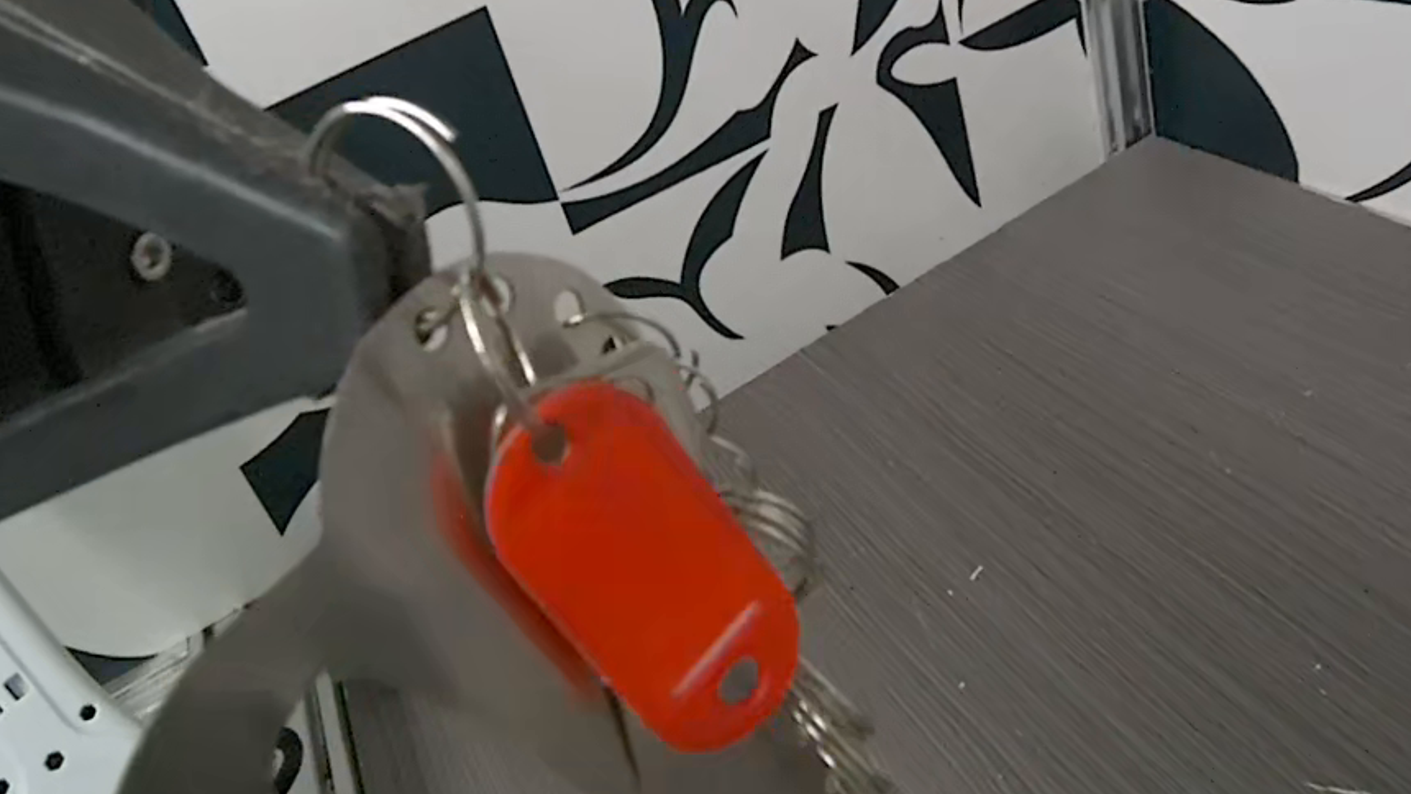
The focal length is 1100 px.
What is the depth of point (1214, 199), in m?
0.803
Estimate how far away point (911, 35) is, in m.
0.847
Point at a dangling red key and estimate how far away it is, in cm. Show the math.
Location: (624, 547)
Edges: (529, 421), (761, 723)
Span in pixels = √((761 − 529)² + (723 − 421)²) = 381 px
True span ≈ 3.5 cm
Distance = focal length × true span / span in pixels = 1100 × 3.5 / 381 = 10.1 cm
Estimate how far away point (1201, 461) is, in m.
0.607
